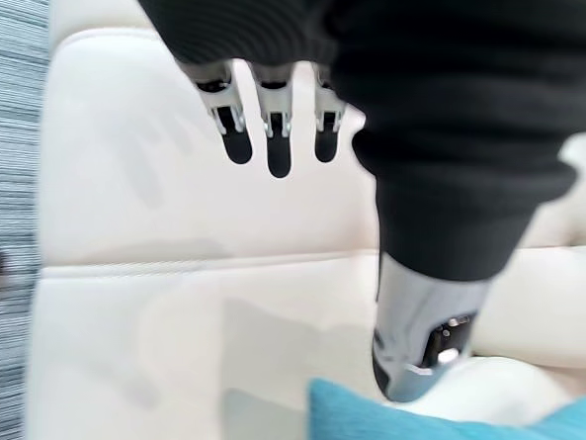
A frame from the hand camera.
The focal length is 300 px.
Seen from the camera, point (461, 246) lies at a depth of 6 centimetres.
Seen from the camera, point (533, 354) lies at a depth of 48 centimetres.
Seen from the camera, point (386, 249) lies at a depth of 7 centimetres.
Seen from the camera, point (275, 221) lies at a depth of 27 centimetres.
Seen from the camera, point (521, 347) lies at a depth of 48 centimetres.
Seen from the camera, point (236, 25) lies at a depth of 7 centimetres.
